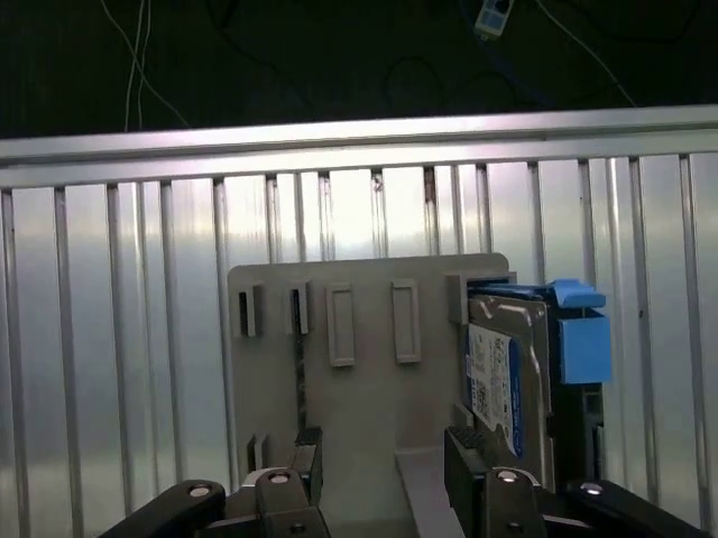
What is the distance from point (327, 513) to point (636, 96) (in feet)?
3.991

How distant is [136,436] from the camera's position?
0.331 metres

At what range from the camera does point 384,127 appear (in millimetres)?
333

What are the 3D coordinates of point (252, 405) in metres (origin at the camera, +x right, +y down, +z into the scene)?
(-0.076, 0.096, 0.326)

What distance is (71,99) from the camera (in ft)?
3.504

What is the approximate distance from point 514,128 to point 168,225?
0.271 m

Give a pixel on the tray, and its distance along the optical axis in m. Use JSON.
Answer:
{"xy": [359, 391], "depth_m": 0.325}

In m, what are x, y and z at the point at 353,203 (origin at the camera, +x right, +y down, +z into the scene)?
(-0.002, -0.053, 0.335)

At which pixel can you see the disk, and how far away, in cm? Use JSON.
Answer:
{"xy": [506, 381], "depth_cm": 22.7}

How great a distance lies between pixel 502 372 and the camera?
0.770 ft

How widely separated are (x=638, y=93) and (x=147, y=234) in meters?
1.215

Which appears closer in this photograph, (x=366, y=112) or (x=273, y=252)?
(x=273, y=252)

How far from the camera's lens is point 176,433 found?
0.332m

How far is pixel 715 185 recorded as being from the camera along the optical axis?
1.113 feet

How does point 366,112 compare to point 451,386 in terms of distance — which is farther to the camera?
point 366,112

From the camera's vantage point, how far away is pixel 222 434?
0.332 m

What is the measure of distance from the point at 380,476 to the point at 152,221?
254mm

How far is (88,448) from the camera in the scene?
32.9 cm
